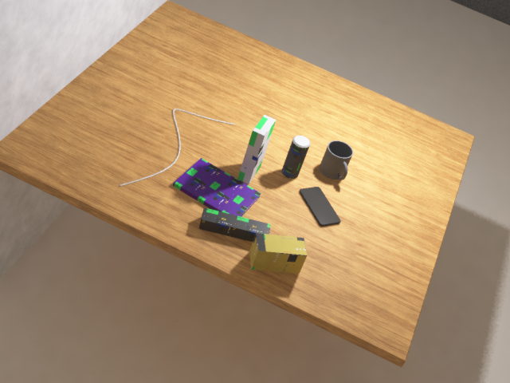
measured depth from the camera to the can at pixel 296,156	2.2 m
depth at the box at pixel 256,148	2.1 m
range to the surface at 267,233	2.0 m
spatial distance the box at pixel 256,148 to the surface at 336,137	0.4 m
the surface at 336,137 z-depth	2.5 m
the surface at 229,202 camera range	2.1 m
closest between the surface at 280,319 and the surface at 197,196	The surface at 197,196
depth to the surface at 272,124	2.1 m
